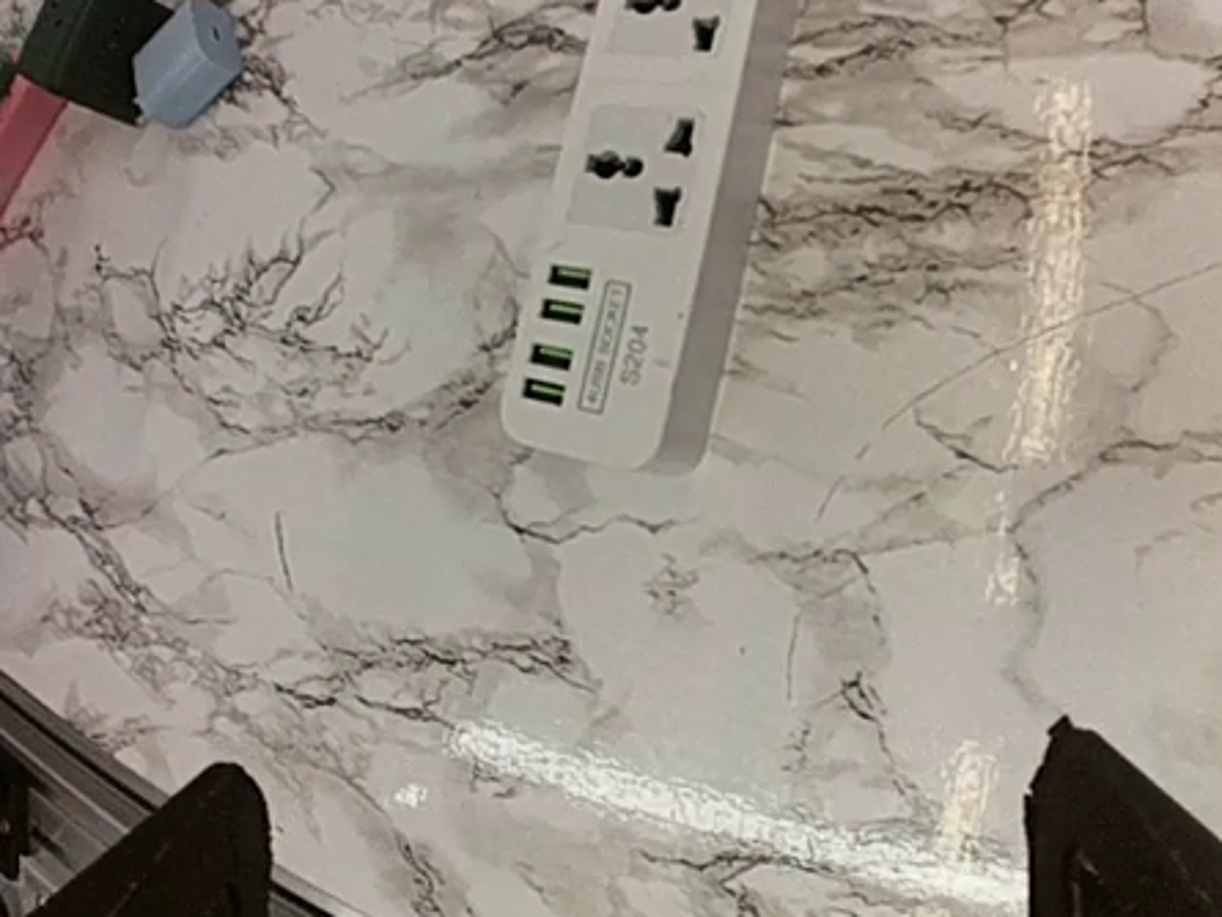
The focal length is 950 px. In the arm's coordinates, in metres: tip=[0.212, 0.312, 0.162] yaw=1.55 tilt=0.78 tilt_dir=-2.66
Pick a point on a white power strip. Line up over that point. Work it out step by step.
White power strip: pixel (632, 292)
Going straight down, the gripper lands at: (891, 652)
Offset right in the picture ≈ -0.056 m
Offset up in the picture ≈ 0.095 m
Picture right, in the arm's axes = (cos(yaw), sin(yaw)) = (cos(1.55), sin(1.55)) = (0.021, 1.000)
Picture up, in the arm's axes = (-sin(yaw), cos(yaw)) = (-1.000, 0.021)
Move = offset right × picture right + offset up × picture up = -0.056 × (0.021, 1.000) + 0.095 × (-1.000, 0.021) = (-0.096, -0.054) m
Goal = tip + move = (0.212, 0.312) + (-0.096, -0.054) = (0.116, 0.258) m
Distance to move = √((-0.096)² + (-0.054)²) = 0.110 m
Lined up to begin with (within 0.02 m)? 0.110 ≥ 0.02, so no
